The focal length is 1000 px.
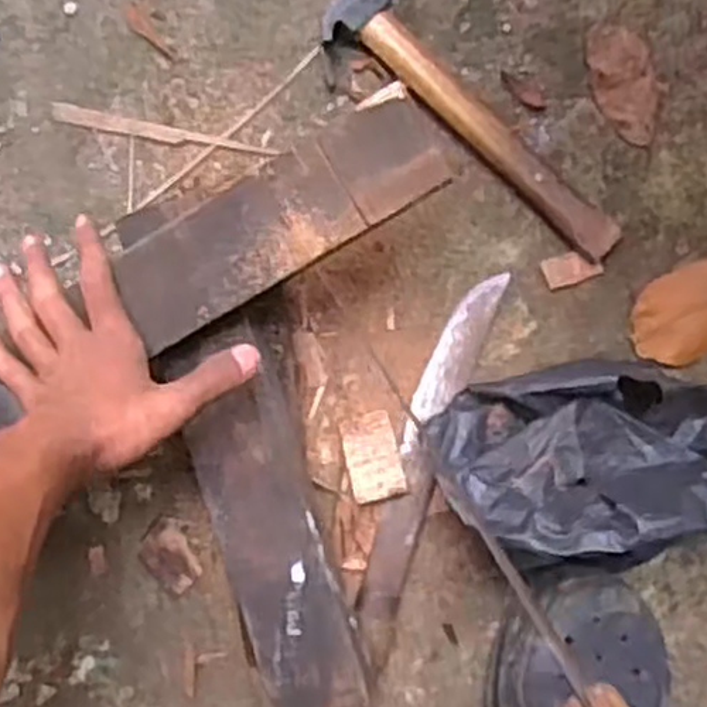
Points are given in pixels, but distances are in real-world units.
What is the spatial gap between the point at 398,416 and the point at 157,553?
193 millimetres

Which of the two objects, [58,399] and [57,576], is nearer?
[58,399]

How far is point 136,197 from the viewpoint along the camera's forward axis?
2.233 ft

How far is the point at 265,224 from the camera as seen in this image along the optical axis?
0.558 meters

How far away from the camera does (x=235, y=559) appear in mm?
613

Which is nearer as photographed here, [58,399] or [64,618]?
[58,399]

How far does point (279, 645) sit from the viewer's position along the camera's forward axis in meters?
0.605

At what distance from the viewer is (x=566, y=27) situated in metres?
0.697

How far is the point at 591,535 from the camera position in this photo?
0.590m

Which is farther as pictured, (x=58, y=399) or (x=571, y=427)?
(x=571, y=427)

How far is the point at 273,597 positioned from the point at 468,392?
18.3 cm

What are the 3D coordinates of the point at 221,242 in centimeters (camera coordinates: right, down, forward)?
(-7.4, -6.1, 56.0)

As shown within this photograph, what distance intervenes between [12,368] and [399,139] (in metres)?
0.252

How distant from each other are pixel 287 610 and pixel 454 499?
0.410 feet

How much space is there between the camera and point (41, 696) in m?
0.678

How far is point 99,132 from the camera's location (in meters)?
0.681

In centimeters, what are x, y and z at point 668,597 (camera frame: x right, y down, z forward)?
(22.3, 17.5, 71.2)

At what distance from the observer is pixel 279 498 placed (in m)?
0.604

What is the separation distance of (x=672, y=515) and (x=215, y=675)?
0.328m

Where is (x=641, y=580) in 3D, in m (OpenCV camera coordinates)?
(0.205, 0.163, 0.713)

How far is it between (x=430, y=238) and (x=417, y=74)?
0.107m
